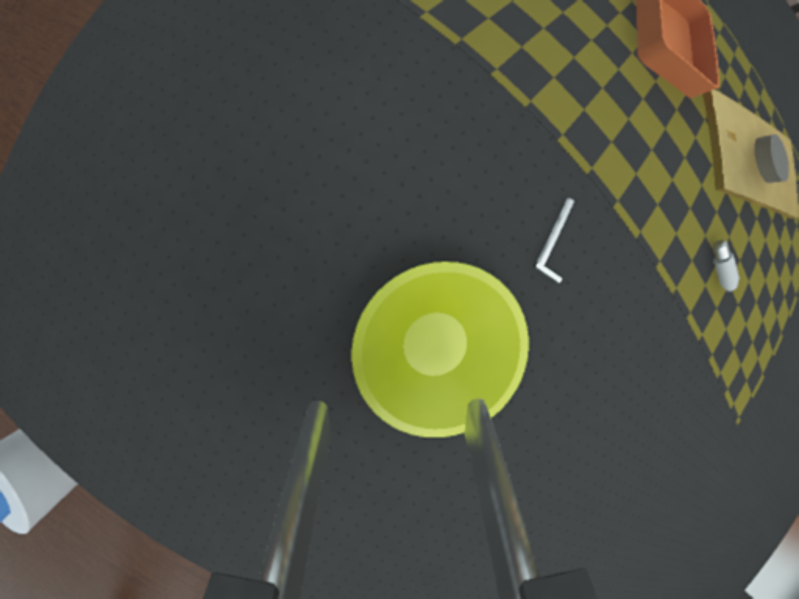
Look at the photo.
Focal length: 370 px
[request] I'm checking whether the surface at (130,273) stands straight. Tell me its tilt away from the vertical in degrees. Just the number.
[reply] 90
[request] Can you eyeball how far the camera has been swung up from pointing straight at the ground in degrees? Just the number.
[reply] 9
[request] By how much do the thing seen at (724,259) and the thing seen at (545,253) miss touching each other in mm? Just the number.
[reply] 149
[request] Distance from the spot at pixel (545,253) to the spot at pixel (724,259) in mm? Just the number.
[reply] 179
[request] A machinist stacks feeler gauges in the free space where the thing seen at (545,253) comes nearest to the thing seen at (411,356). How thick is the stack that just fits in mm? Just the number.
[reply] 37
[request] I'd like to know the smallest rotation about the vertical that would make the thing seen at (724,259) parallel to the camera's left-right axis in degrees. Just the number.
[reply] 57
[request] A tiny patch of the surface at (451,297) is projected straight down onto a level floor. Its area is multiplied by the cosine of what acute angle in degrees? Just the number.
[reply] 43
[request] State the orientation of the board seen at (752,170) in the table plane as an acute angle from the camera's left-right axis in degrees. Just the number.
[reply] 1
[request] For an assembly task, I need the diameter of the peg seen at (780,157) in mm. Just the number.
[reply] 47
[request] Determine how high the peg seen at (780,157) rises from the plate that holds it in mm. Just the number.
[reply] 21
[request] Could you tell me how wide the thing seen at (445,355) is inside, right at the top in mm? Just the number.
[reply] 83
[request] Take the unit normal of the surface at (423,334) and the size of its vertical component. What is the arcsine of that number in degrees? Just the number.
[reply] 90
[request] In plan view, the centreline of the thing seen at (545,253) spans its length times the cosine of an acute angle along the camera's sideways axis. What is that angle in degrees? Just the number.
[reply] 61
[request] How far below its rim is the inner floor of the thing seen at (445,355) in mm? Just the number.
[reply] 22
